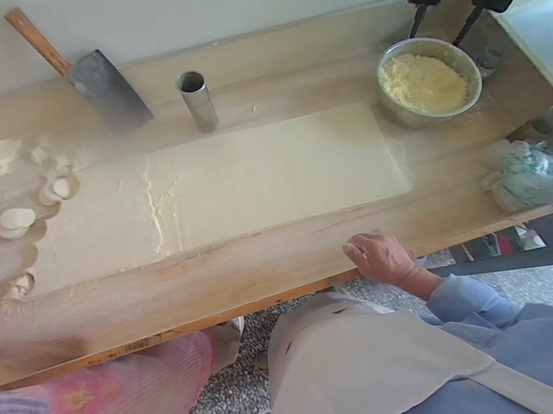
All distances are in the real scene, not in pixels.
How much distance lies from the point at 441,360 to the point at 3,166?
41.48 inches

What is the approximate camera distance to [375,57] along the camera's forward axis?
0.768 meters

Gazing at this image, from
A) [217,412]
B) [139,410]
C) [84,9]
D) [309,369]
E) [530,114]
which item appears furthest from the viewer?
[217,412]

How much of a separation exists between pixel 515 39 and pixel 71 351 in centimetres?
123.9

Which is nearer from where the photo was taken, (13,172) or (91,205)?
(91,205)

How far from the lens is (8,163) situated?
2.324 ft

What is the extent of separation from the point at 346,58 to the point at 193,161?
55.9cm

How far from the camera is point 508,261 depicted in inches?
35.22

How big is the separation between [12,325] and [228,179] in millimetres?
578

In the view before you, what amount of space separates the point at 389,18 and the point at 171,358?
1.066 metres

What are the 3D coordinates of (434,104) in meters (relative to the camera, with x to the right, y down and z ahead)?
(0.422, -0.273, 0.671)

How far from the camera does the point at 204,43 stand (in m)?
0.650

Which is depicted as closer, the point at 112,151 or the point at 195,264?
the point at 195,264

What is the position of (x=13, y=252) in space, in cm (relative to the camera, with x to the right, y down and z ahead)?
(-65.3, 11.3, 62.2)

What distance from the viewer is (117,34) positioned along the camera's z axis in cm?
59.7

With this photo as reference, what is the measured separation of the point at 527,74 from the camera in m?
0.626

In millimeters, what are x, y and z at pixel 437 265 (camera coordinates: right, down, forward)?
(894, 325, 1393)

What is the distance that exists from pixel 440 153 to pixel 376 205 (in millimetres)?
243

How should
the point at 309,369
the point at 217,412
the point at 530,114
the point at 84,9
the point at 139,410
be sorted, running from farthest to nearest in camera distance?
the point at 217,412 → the point at 530,114 → the point at 84,9 → the point at 139,410 → the point at 309,369

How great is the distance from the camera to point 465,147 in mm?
685

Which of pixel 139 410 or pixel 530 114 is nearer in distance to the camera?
pixel 139 410

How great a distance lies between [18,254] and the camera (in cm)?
61.9

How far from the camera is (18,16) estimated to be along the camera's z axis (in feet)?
1.602
